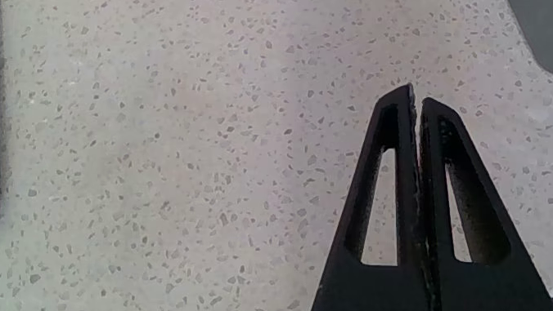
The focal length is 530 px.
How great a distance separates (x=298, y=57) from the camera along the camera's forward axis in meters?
0.288

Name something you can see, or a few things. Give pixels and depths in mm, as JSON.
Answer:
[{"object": "counter", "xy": [204, 114], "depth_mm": 287}]

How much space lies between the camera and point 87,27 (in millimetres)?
317

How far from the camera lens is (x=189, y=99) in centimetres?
29.2

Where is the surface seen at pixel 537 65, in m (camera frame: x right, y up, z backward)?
(0.138, 0.048, -0.262)

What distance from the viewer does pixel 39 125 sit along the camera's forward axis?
0.305 metres

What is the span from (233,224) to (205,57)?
94mm

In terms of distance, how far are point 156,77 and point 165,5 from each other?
4.6cm

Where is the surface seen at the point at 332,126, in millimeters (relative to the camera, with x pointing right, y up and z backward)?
(29, 15, -272)

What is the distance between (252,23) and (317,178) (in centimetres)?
9.8

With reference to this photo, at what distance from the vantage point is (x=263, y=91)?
0.938 feet

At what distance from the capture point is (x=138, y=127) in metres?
0.292

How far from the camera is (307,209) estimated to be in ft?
0.860

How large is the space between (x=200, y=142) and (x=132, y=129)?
38 millimetres

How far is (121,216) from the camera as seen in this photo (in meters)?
0.280
